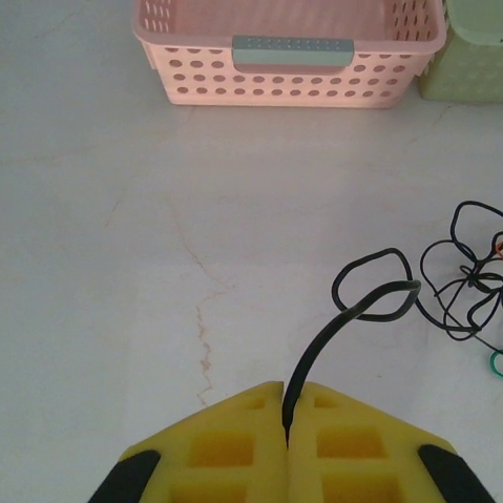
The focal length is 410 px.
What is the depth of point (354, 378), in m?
0.287
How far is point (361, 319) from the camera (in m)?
0.298
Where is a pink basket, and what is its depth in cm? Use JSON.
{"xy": [221, 51], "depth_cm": 26.9}
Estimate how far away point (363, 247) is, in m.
0.316
